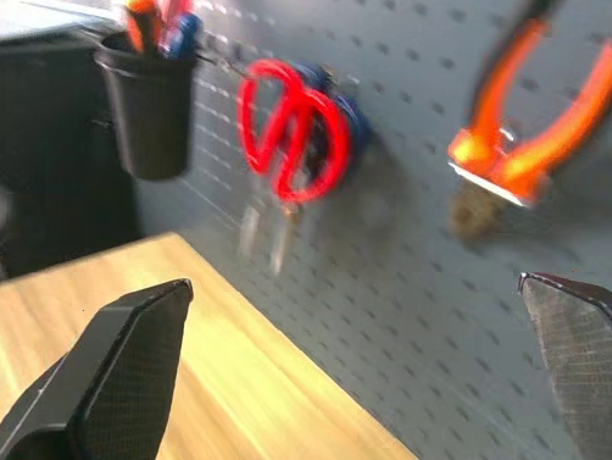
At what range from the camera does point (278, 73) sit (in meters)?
0.336

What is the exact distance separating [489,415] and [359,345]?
12.1 centimetres

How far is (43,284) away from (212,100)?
0.295 meters

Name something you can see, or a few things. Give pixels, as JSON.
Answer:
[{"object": "black cup", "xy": [154, 105]}]

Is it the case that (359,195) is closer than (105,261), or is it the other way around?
(359,195)

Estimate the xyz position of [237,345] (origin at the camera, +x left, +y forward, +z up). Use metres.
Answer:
(0.068, 0.474, -0.116)

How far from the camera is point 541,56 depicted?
22.2cm

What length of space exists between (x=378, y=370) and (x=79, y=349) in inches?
13.37

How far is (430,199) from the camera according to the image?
295mm

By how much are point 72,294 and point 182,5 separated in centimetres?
32.9

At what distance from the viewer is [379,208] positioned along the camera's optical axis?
332 mm

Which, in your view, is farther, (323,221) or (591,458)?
(323,221)

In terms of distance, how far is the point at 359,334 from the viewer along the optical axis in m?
0.393

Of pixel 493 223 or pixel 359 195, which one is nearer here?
pixel 493 223

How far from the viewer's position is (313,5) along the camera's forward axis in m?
0.325

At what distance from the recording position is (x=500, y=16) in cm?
23.2

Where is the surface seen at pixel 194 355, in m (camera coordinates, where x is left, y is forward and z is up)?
(0.108, 0.461, -0.122)

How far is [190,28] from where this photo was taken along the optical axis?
40.0 centimetres
